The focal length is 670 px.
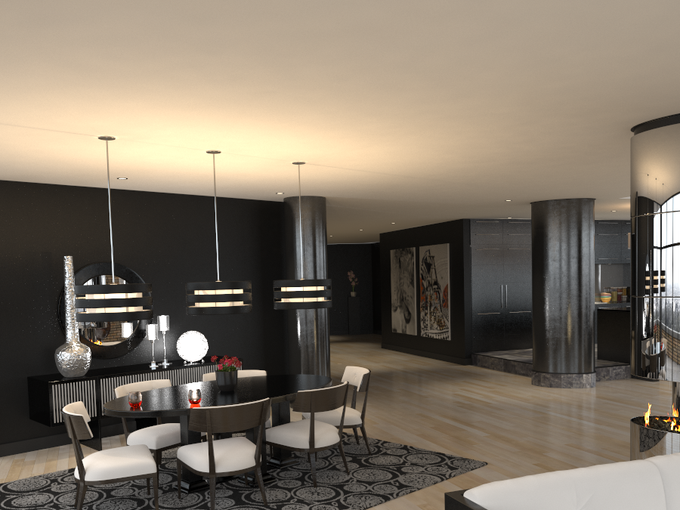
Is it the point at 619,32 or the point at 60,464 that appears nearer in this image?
the point at 619,32

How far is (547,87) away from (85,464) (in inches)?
154

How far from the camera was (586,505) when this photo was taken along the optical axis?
2768 millimetres

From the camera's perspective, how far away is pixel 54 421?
247 inches

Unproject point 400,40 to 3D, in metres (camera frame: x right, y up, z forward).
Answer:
(0.27, 0.96, 3.11)

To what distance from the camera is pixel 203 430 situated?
4587mm

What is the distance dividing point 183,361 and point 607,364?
6.63m

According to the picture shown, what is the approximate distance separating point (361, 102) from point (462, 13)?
137 centimetres

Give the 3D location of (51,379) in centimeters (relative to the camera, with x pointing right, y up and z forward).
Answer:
(-283, -122, 644)

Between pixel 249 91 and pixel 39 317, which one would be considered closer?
pixel 249 91

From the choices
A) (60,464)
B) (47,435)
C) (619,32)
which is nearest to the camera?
(619,32)

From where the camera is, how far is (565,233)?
965 cm

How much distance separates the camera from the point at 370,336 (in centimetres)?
1912

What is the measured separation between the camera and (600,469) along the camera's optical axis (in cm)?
288

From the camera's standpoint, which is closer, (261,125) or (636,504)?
(636,504)

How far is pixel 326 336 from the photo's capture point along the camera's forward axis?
8605 mm

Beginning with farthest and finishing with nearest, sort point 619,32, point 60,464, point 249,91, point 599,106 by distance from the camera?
1. point 60,464
2. point 599,106
3. point 249,91
4. point 619,32

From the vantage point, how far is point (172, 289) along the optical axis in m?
7.89

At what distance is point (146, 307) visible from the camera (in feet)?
25.0

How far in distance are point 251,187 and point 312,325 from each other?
6.39 ft

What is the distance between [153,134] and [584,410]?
5964 millimetres

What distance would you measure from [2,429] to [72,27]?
504cm

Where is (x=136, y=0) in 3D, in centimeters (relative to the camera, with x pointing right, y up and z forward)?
(-76, 95, 262)
